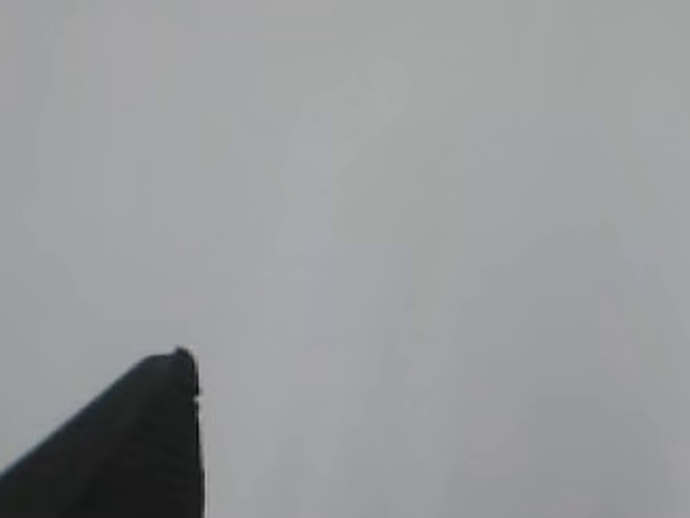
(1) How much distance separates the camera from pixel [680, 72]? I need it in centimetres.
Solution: 43.6 centimetres.
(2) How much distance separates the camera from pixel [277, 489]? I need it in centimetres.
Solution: 34.9 centimetres.
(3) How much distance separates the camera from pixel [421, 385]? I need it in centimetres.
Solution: 36.5 centimetres.
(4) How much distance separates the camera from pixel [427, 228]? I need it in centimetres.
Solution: 40.1 centimetres.
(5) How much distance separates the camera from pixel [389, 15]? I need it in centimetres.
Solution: 46.9 centimetres.
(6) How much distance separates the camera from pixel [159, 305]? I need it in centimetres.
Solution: 39.2 centimetres.
